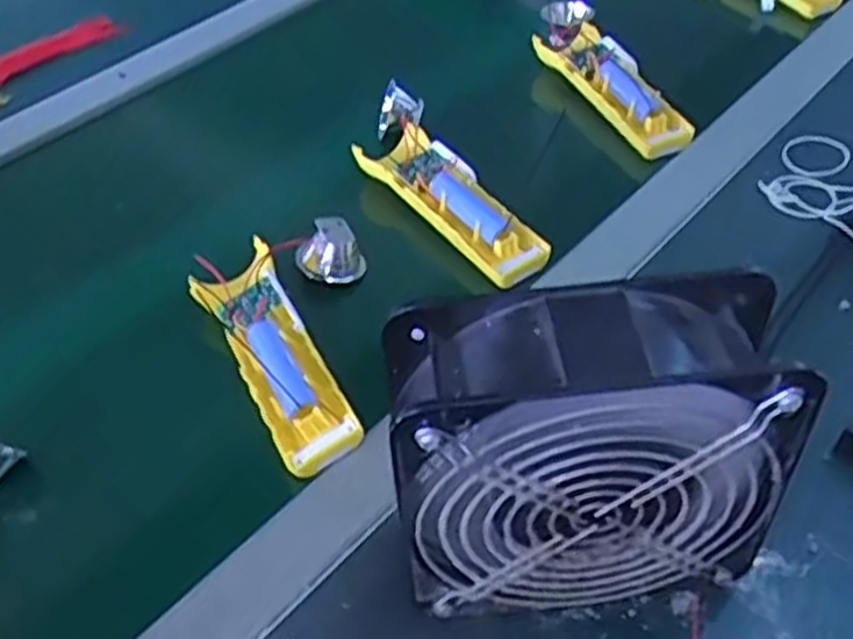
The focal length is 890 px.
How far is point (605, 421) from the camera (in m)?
0.327
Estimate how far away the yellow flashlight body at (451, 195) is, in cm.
57.7
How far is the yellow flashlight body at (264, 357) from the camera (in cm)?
48.8
